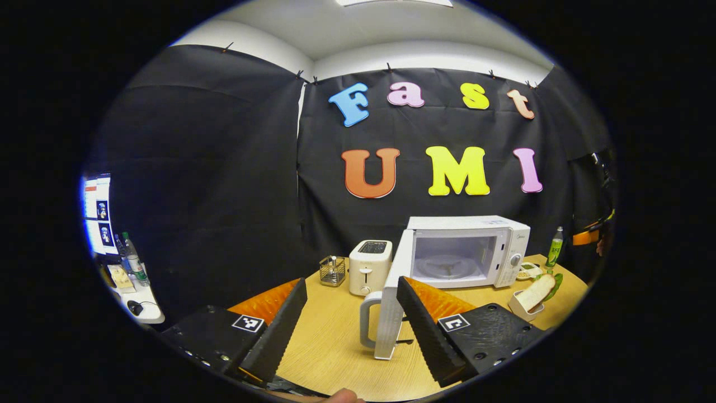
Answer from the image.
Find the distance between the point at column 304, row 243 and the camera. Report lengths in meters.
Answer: Around 0.998 m
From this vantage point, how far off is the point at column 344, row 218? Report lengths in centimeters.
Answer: Around 96.8 cm
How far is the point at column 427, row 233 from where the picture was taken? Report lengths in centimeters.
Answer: Around 45.1 cm
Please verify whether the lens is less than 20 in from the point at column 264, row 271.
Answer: No
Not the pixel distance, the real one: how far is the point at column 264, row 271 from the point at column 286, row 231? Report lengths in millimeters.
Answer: Around 278 mm
